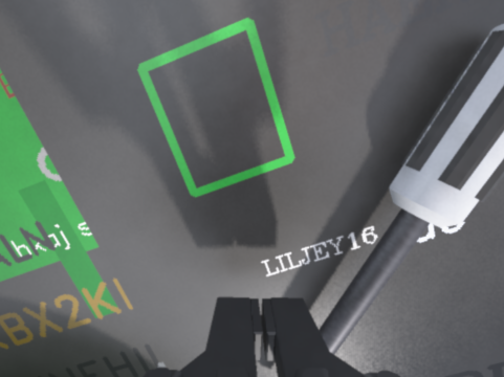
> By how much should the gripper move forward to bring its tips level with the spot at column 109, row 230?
I'd say 0.014 metres.
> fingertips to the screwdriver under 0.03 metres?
no
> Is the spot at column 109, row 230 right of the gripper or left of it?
The answer is left.
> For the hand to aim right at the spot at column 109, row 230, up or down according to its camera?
Up, in the image.
